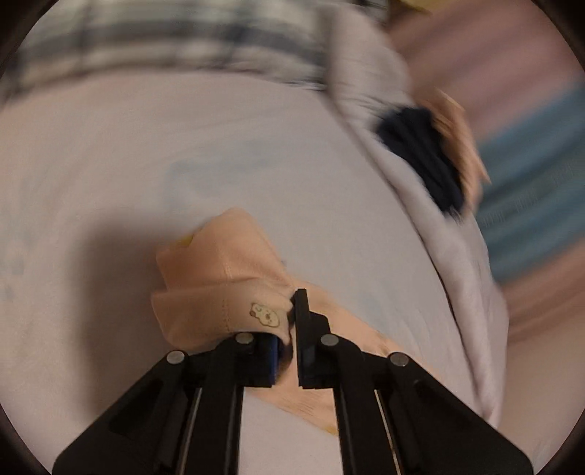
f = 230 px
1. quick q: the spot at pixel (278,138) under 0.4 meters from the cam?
yes
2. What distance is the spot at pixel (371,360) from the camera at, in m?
0.067 meters
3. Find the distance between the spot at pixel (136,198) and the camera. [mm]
126 millimeters
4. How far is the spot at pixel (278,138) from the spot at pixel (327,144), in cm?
8.8 centimeters
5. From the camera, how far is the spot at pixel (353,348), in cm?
6.9 centimeters
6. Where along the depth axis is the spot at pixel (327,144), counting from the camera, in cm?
29.7 centimeters
